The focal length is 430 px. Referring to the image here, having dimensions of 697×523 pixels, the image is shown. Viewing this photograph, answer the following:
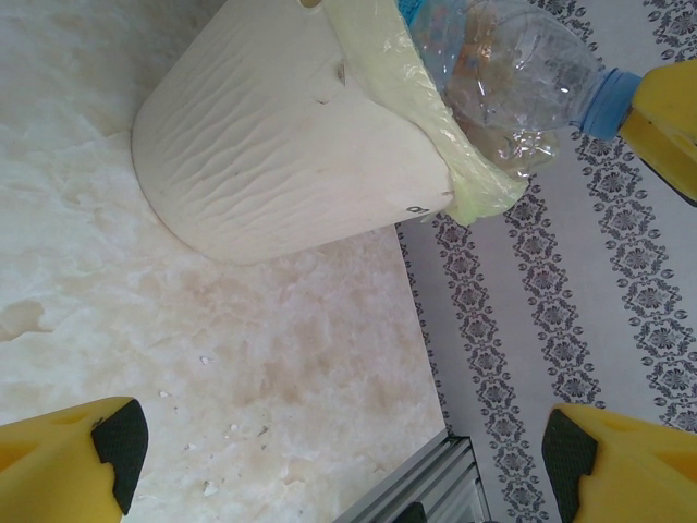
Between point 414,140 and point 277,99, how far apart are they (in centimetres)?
9.4

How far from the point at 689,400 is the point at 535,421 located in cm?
21.8

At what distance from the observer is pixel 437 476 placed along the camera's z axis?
26.87 inches

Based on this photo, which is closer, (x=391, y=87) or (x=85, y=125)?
(x=391, y=87)

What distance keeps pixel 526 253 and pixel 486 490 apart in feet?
1.44

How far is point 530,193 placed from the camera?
71.6cm

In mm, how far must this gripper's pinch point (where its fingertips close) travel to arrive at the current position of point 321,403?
452

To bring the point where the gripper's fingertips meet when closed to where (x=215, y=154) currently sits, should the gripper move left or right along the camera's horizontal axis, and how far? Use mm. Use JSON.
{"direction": "left", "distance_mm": 98}

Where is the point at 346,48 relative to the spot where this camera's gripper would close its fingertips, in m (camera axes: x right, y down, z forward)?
(0.002, -0.153, 0.139)

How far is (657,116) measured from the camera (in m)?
0.17

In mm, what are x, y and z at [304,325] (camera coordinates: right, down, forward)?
(-46, 75, 538)

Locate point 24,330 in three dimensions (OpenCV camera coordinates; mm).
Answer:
(-232, 48, 310)

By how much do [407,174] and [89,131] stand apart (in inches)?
11.76

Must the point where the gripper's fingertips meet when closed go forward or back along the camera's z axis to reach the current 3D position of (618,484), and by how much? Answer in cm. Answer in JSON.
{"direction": "back", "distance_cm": 2.3}

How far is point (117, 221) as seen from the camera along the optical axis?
38.5 centimetres

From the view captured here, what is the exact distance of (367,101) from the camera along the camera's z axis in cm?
24.5

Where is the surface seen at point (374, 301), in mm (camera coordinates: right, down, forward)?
(51, 56, 670)

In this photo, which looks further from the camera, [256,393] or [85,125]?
[256,393]

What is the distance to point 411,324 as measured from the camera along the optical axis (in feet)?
2.43

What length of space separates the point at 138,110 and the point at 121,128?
0.03 meters

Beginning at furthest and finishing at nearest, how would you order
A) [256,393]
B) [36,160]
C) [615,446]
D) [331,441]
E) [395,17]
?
[331,441], [256,393], [36,160], [395,17], [615,446]

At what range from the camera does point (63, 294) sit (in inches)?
13.23

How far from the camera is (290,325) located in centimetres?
51.9

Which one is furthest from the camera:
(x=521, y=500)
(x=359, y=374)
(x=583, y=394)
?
(x=521, y=500)

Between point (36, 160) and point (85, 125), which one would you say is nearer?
point (36, 160)

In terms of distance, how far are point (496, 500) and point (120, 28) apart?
0.90m

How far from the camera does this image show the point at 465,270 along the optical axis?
79.0 centimetres
